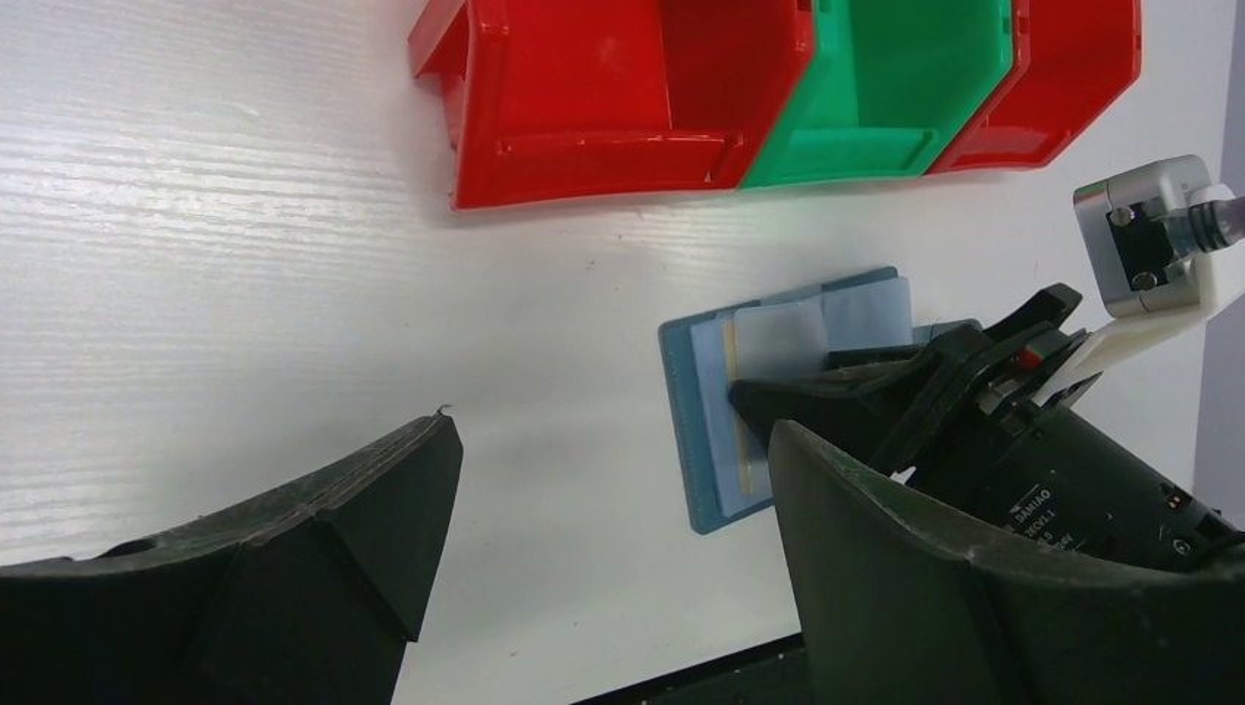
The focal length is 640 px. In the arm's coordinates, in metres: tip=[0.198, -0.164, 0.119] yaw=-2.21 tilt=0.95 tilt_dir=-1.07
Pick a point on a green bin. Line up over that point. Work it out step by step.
Green bin: pixel (909, 65)
Where the gripper would land: (476, 388)
Error right in the picture: about 0.207 m
Error up in the picture: about 0.153 m
Picture right, in the arm's axes = (cos(yaw), sin(yaw)) = (cos(-2.21), sin(-2.21)) = (-0.597, -0.803)
Picture up, in the arm's axes = (-sin(yaw), cos(yaw)) = (0.803, -0.597)
Move = error right * picture right + error up * picture up = 0.207 * (-0.597, -0.803) + 0.153 * (0.803, -0.597) = (-0.001, -0.258) m
Goal = tip + move = (0.198, -0.164) + (-0.001, -0.258) = (0.197, -0.422) m
Distance to move = sqrt((-0.001)^2 + (-0.258)^2) = 0.258 m
Lined up before moving (within 0.02 m)? 0.258 >= 0.02, so no
